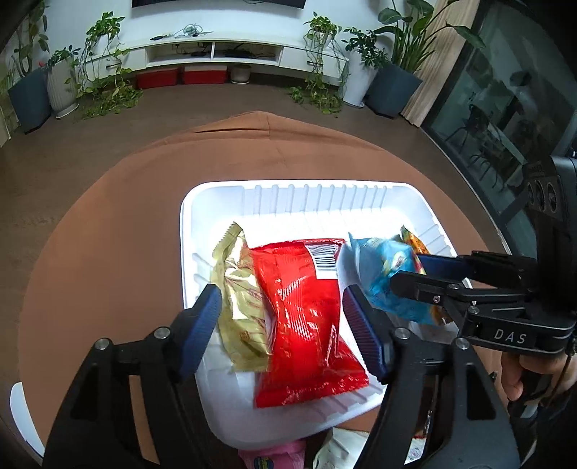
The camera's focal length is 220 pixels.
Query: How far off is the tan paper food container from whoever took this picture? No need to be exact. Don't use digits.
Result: not in this picture
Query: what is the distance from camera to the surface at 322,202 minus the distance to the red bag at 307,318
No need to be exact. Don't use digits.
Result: ten centimetres
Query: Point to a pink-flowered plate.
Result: pink-flowered plate not visible
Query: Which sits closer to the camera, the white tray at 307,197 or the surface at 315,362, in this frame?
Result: the surface at 315,362
